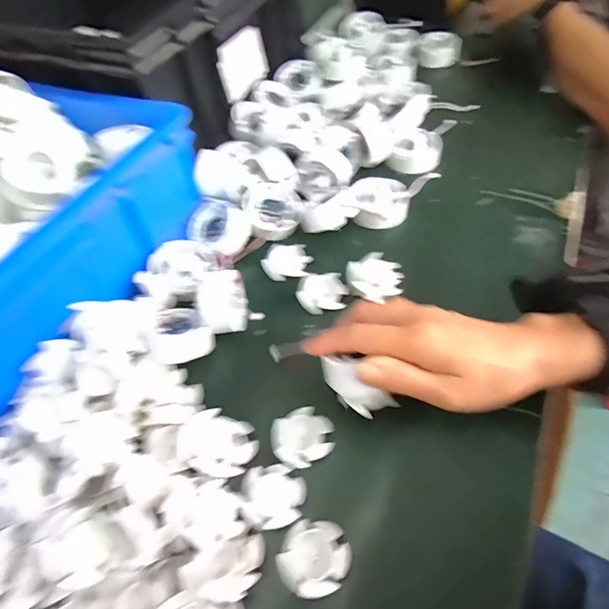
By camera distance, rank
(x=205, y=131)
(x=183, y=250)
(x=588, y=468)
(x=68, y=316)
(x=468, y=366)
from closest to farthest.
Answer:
(x=468, y=366) < (x=68, y=316) < (x=183, y=250) < (x=205, y=131) < (x=588, y=468)

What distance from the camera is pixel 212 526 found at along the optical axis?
10.53 inches

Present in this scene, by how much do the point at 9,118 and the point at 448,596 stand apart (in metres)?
0.536

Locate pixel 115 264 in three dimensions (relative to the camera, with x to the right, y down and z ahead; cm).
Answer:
(-16.5, -3.5, 36.8)

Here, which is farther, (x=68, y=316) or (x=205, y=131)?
(x=205, y=131)

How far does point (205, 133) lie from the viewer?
19.19 inches

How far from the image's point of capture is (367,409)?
0.963 ft

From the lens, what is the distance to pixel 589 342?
0.843ft

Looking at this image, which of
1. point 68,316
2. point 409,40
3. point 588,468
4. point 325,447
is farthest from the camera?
point 588,468

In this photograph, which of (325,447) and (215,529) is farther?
(325,447)

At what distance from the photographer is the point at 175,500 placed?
0.882 feet

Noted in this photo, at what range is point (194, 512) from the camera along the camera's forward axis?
10.54 inches

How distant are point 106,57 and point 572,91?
515 millimetres

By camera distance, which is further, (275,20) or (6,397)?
(275,20)

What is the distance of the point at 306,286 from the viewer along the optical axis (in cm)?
38.7

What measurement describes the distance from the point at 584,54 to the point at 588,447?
0.807 meters

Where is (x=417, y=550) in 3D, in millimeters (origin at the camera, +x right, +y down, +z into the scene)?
(74, 161, 275)

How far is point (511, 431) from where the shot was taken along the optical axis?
0.992 feet

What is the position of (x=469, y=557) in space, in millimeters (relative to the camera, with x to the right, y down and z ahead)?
(106, 162, 269)

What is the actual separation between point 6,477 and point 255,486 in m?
0.166

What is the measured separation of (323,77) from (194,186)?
26.7 cm

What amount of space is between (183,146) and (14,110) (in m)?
0.170

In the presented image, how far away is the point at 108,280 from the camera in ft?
1.221
